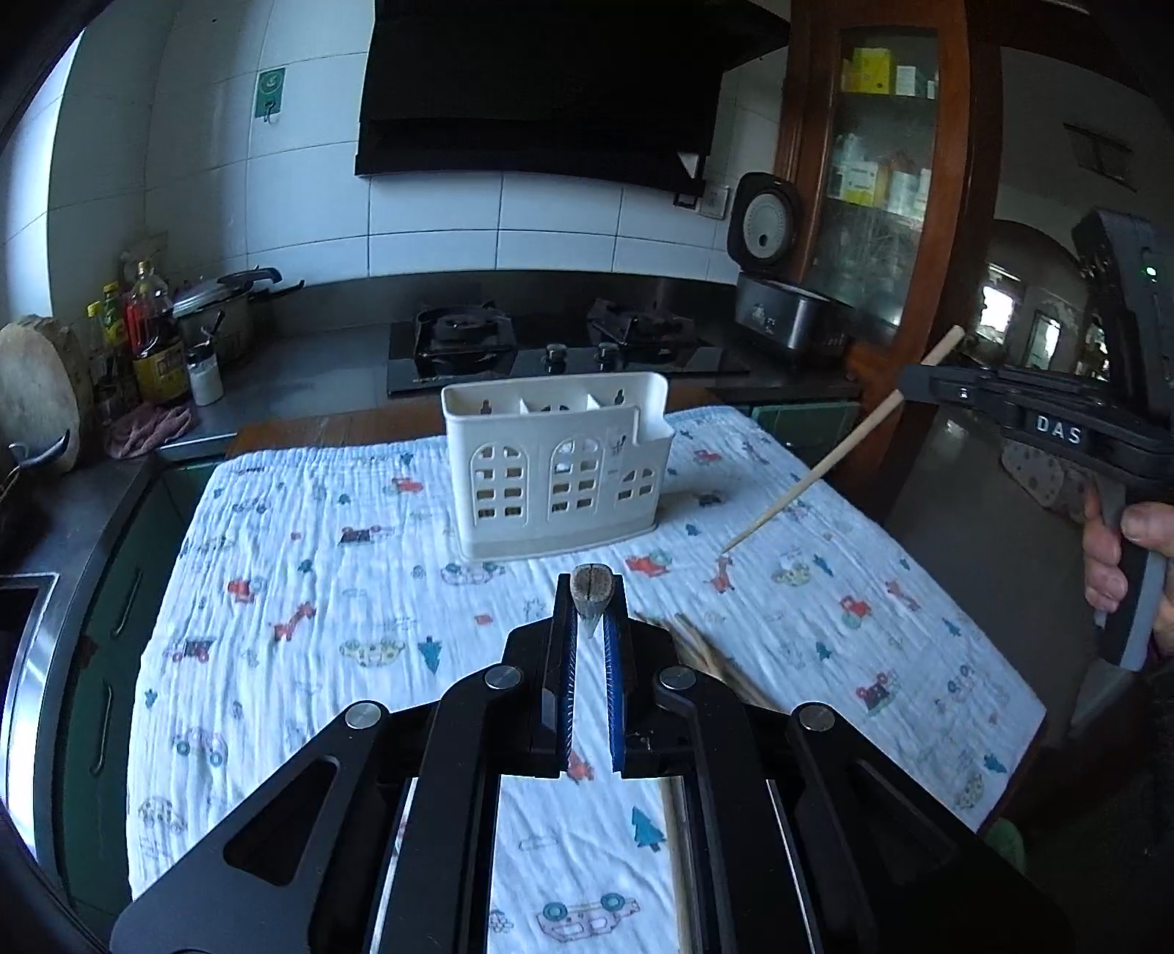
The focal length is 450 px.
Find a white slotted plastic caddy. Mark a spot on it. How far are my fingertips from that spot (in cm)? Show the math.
Where the fingertips would meet: pixel (591, 592), depth ≈ 13.1 cm
White slotted plastic caddy: pixel (556, 465), depth ≈ 35.5 cm
Ahead = object depth − fingertip depth = 35.5 − 13.1 = 22.4 cm
Right of the fingertips ≈ -2.8 cm
Down from the fingertips ≈ -4.2 cm
Distance = √(ahead² + right² + down²) = √(22.4² + (-2.8)² + (-4.2)²) = 23.0 cm
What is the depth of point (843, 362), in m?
1.10
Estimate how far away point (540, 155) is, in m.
0.88
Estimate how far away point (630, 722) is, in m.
0.07
